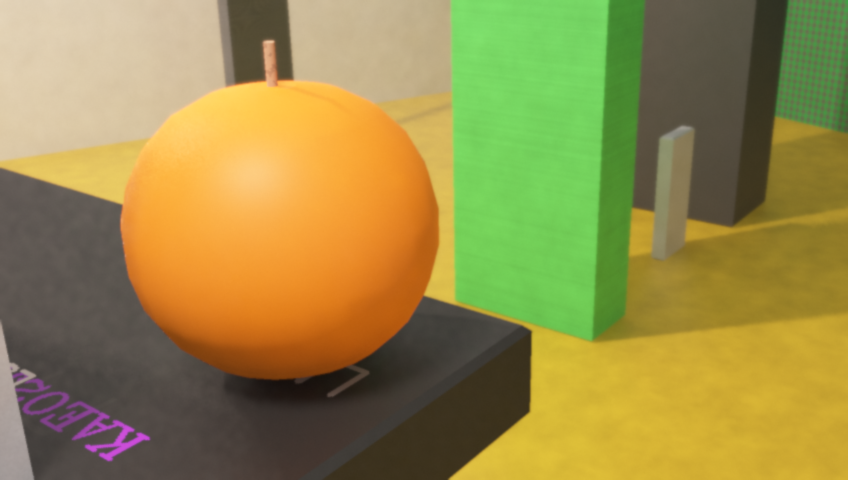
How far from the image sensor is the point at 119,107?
3.17 meters

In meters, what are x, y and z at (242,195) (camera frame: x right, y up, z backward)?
(-0.038, 0.009, -0.192)

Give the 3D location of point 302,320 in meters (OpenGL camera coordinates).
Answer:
(-0.026, -0.017, -0.198)

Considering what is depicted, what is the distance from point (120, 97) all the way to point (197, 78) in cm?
27.6

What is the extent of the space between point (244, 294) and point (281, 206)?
20 mm

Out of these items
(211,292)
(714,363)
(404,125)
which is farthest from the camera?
(404,125)

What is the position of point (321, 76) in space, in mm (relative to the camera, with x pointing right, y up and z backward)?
(-390, 622, -3526)

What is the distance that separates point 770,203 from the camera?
8.084 feet

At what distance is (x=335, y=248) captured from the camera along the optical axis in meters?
0.20

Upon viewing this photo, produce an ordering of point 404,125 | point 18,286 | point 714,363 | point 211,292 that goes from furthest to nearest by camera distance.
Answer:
1. point 404,125
2. point 714,363
3. point 18,286
4. point 211,292

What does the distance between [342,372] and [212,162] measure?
0.07m

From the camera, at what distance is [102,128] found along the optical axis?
10.372ft

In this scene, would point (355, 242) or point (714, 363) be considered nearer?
point (355, 242)

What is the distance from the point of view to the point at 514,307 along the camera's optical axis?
1842 millimetres

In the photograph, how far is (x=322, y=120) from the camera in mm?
203

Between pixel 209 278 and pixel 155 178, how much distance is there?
2.6 cm

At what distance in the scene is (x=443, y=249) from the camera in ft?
7.26

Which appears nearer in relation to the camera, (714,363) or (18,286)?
(18,286)

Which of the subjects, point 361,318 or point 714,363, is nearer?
point 361,318

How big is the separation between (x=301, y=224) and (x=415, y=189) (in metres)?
0.03

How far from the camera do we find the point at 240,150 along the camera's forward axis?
19.5cm

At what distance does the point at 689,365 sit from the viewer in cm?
166.4
